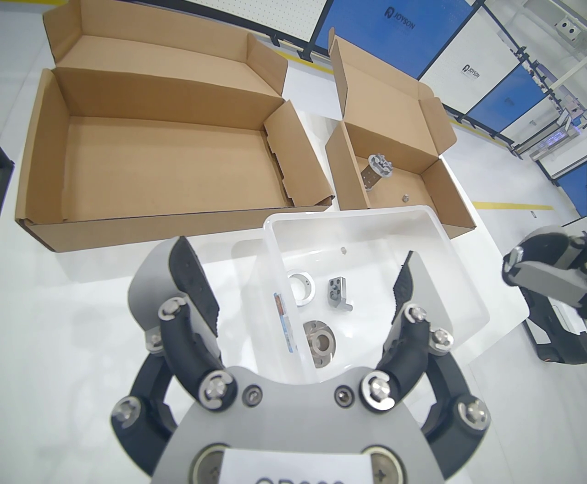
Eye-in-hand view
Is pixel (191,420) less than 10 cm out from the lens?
yes

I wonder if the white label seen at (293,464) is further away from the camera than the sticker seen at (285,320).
no

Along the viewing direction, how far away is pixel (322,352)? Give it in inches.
10.5 in or so.

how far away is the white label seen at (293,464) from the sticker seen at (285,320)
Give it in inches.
Looks like 6.2 in.

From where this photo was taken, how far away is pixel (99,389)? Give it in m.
Depth: 0.187 m.

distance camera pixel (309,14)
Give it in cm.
Somewhere near 164.7 cm.

